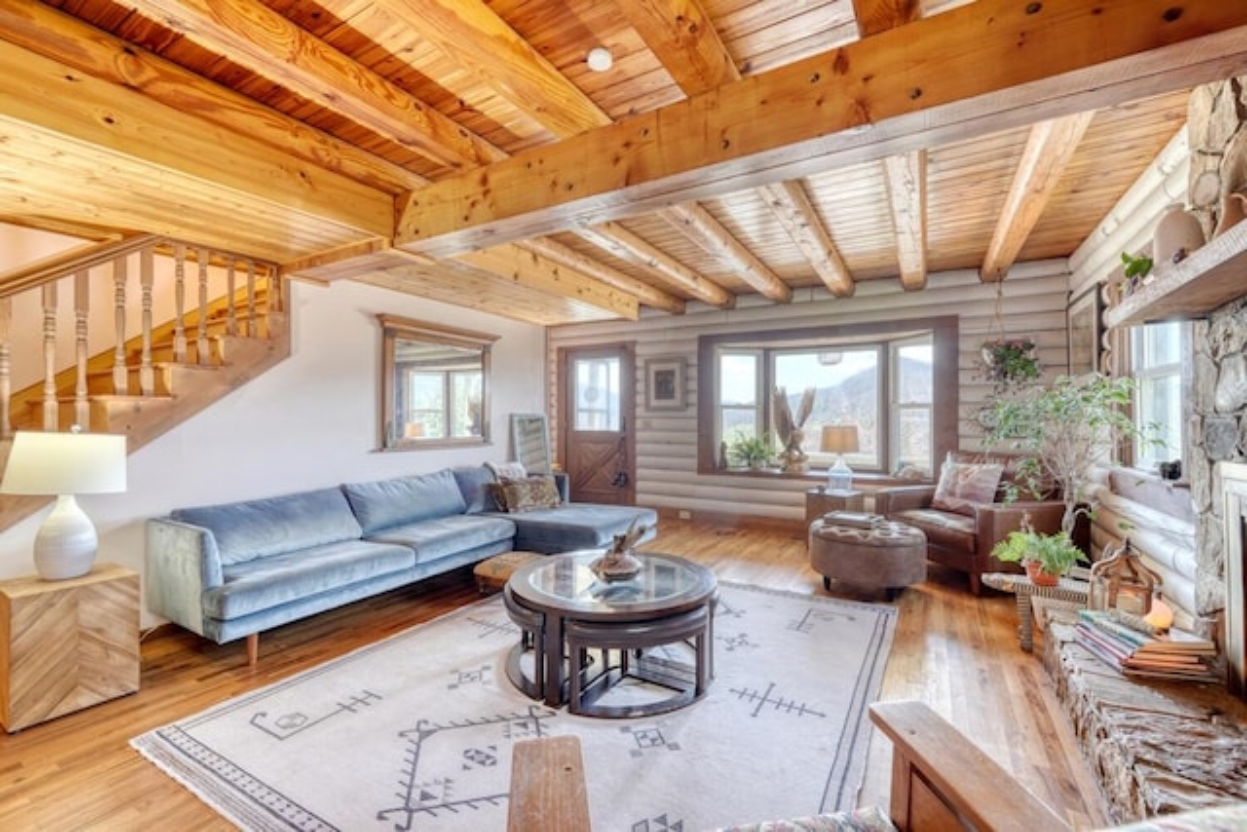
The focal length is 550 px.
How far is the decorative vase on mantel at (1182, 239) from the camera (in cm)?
197.9
